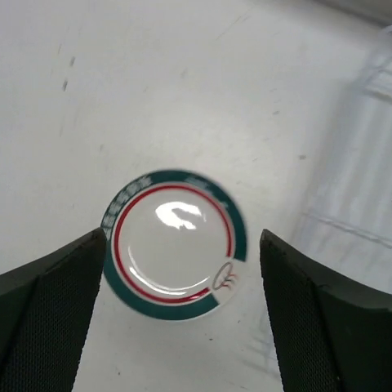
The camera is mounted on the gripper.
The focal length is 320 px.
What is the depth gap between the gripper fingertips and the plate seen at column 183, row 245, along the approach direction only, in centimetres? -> 15.3
